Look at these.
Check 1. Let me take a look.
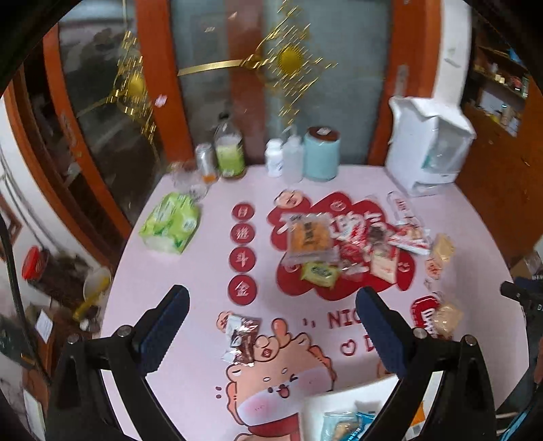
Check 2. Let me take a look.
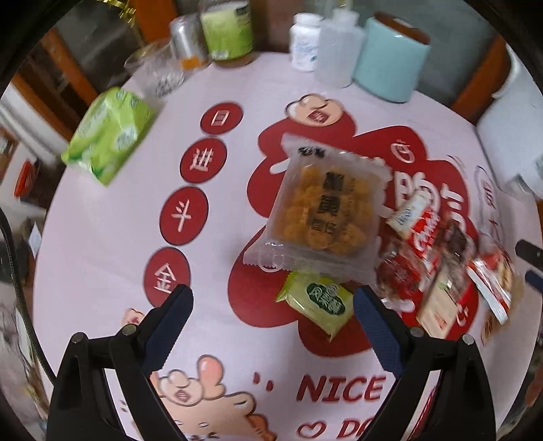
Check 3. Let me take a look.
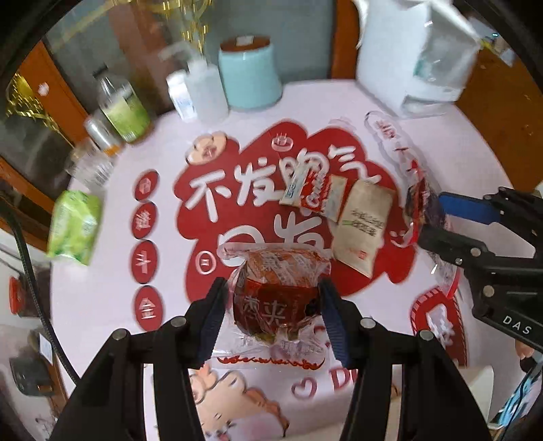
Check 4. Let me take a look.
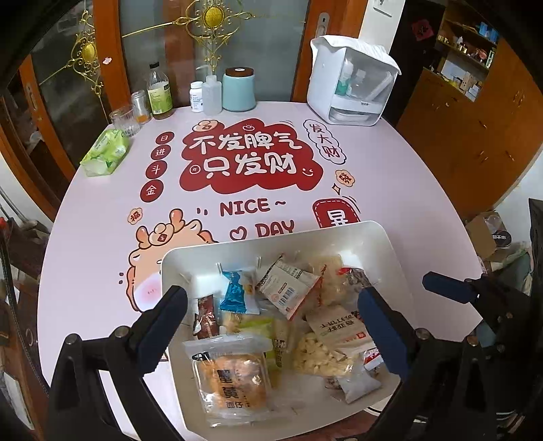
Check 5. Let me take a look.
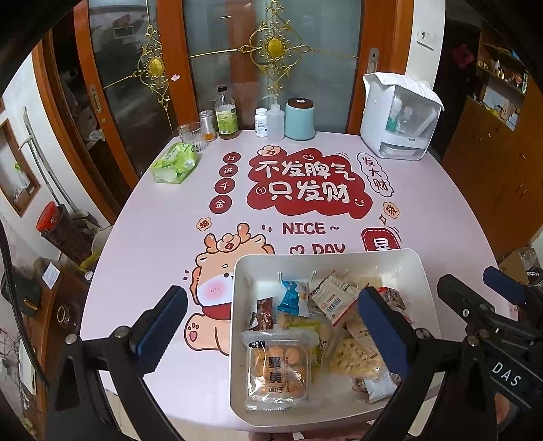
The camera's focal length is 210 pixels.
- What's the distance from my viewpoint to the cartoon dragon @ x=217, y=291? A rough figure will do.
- Close to 36cm.
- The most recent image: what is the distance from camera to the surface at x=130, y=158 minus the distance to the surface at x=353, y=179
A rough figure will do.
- Looks like 32cm.
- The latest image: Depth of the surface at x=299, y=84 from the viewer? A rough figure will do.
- The camera is 62cm from the surface at x=299, y=84.
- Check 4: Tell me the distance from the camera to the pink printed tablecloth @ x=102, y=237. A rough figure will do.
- 32cm or so.
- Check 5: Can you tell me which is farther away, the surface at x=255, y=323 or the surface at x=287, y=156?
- The more distant is the surface at x=287, y=156.
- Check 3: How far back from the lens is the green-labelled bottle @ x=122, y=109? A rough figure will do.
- About 26cm.
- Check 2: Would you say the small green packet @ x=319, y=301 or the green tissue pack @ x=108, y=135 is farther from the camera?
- The green tissue pack is the farther one.
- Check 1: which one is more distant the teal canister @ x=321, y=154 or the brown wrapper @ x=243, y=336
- the teal canister
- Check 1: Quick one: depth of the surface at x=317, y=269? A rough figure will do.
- Looks like 38cm.
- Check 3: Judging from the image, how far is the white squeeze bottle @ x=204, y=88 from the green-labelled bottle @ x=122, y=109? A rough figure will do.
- 16cm or so.
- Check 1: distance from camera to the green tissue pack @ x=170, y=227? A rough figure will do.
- The camera is 42cm from the green tissue pack @ x=170, y=227.
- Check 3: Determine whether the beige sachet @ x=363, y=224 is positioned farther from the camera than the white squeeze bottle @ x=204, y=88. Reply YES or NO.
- NO
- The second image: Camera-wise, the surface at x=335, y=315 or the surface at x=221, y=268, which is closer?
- The surface at x=335, y=315, I think.
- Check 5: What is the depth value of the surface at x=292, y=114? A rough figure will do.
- Somewhere near 61cm.
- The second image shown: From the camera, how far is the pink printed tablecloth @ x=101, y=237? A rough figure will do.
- It's roughly 20cm from the lens.
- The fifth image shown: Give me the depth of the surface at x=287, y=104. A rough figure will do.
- Close to 61cm.
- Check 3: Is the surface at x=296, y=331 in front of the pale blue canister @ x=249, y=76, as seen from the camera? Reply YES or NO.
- YES
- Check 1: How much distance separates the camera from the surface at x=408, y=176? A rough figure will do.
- 50cm from the camera.
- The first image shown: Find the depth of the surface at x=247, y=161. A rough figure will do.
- Approximately 66cm.
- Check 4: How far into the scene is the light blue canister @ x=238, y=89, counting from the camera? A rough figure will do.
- Its depth is about 52cm.
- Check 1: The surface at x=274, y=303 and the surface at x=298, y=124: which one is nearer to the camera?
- The surface at x=274, y=303, it seems.
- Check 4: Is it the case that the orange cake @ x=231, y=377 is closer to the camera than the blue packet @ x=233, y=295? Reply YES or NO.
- YES
